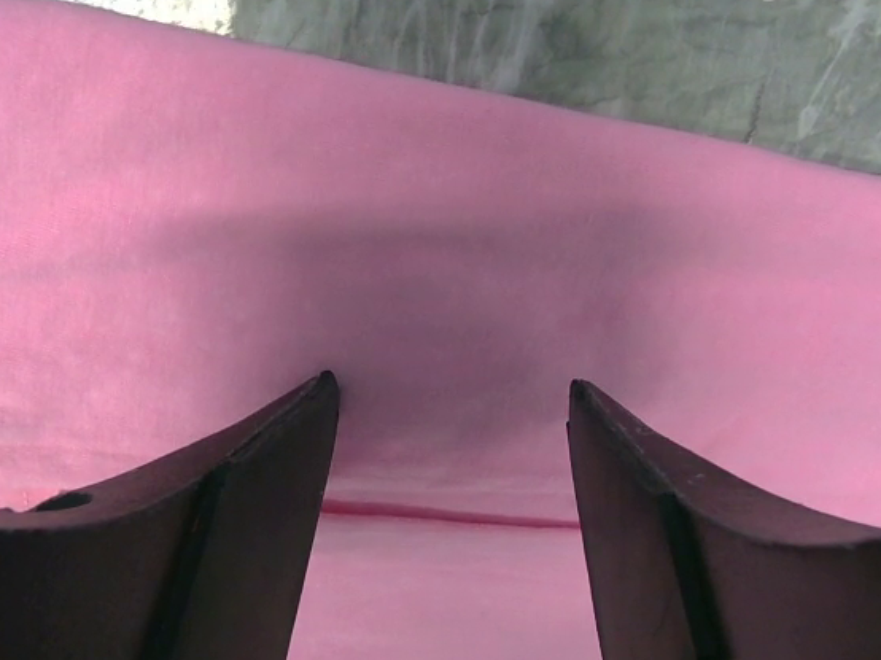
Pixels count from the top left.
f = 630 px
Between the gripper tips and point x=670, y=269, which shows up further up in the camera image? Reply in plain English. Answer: Point x=670, y=269 is further up in the camera image.
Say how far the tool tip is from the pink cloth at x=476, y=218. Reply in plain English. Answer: Measured at the fingertips, my distance to the pink cloth at x=476, y=218 is 4.1 cm.
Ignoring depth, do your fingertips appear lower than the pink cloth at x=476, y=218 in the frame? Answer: Yes.
